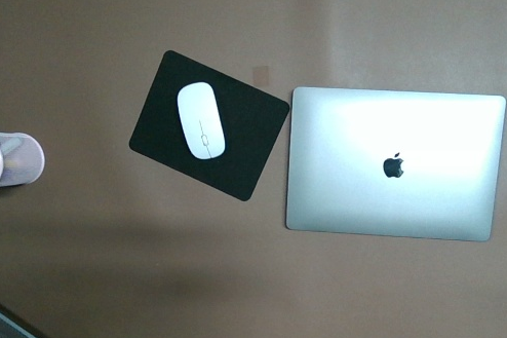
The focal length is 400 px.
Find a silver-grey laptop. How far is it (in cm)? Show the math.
Pixel: (386, 162)
Opposite edges: (289, 156), (496, 169)
Size in the image = √((496 - 289)² + (169 - 156)²) = 207 px
True size ≈ 29.9 cm
Depth = focal length · true size / size in the image = 400 · 29.9 / 207 = 57.8 cm
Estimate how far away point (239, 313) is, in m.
0.632
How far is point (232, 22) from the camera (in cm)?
57.7
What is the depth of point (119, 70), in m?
0.599
